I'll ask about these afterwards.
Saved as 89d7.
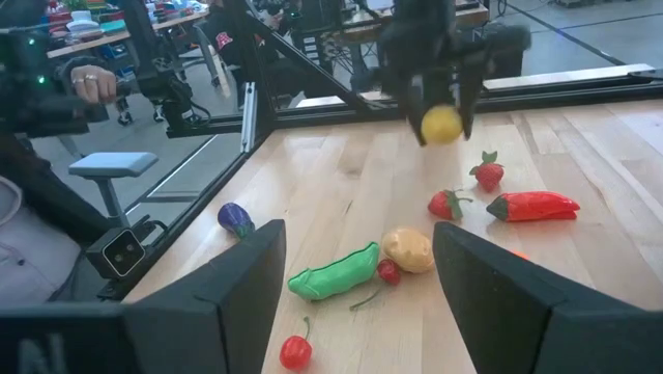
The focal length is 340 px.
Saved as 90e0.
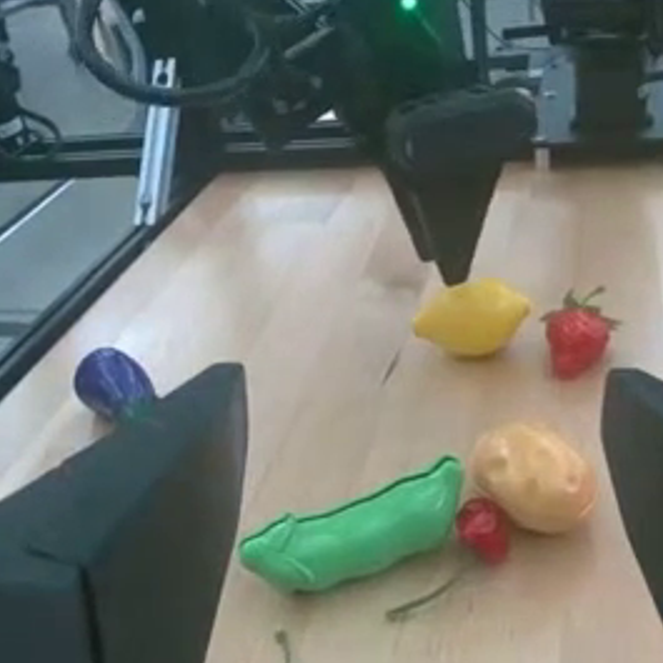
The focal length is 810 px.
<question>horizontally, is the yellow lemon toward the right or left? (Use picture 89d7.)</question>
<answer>right</answer>
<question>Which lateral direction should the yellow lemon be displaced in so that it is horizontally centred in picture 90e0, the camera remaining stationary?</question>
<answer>left</answer>
